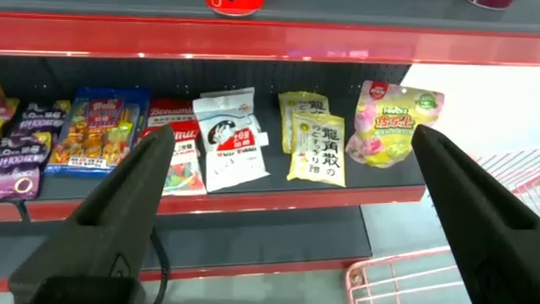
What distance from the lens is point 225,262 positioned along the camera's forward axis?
3.188ft

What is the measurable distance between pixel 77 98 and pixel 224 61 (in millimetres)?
357

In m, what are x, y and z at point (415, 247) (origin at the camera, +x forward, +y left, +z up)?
(1.153, -0.546, -0.361)

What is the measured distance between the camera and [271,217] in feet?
3.47

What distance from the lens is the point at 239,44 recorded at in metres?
0.33

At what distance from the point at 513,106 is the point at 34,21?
7.315 ft

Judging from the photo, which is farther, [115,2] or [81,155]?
[81,155]

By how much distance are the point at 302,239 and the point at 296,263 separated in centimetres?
8.0

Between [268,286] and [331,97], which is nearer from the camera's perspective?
[331,97]

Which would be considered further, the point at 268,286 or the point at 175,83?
the point at 268,286

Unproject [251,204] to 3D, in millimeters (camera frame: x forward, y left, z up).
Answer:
(683, 41, -118)

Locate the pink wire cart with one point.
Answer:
[411, 278]

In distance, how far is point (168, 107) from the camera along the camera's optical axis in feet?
2.51

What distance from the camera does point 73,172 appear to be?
0.63 meters

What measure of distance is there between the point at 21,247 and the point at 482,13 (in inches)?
49.05

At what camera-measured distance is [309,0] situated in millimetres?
348

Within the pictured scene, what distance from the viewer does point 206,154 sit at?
68.0 cm

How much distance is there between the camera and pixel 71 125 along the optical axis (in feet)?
2.23
